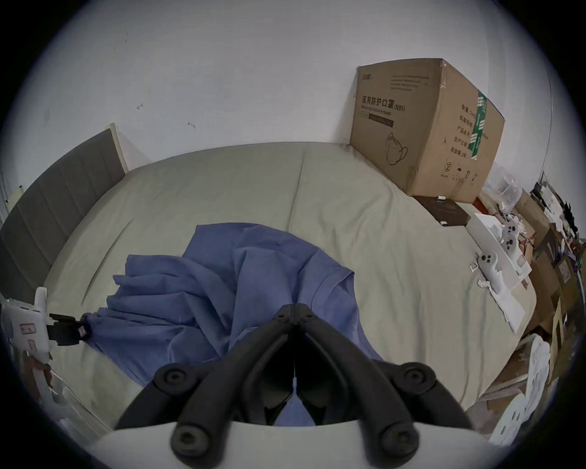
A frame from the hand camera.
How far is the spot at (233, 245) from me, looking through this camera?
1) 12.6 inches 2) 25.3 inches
1) 12.6 inches
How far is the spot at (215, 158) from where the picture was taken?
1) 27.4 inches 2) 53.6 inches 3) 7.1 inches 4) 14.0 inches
1) 27.4 inches
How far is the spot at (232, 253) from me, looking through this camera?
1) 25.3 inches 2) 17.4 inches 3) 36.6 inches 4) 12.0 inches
4) 12.0 inches
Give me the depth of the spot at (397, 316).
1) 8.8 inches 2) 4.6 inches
1) 8.8 inches
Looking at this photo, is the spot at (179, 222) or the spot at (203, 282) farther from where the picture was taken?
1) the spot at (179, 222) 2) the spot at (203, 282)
1) the spot at (179, 222)
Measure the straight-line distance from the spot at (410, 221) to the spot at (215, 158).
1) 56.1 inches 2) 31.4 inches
2) 31.4 inches
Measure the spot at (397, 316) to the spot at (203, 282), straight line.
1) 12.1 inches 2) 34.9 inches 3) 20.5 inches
1) 12.1 inches
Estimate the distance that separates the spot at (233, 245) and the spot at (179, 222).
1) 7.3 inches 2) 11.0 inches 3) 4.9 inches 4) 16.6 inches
1) 7.3 inches
